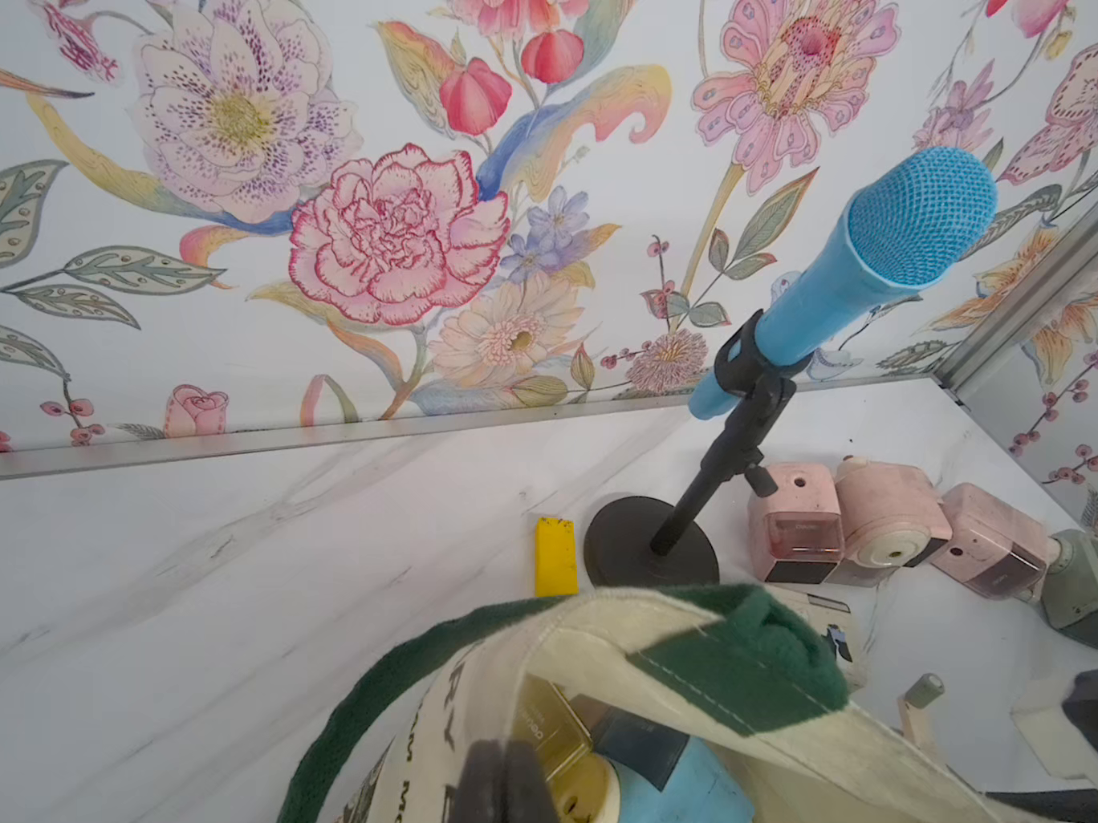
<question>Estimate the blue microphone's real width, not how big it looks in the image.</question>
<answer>41 millimeters</answer>
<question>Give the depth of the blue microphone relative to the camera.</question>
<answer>215 millimeters</answer>
